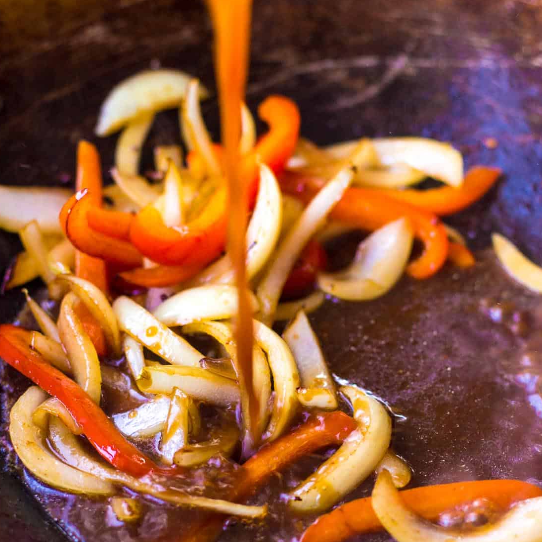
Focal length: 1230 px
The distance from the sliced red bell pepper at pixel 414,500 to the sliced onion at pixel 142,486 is 9 cm.
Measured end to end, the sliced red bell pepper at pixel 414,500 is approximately 8 cm.
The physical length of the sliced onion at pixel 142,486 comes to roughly 7 cm.
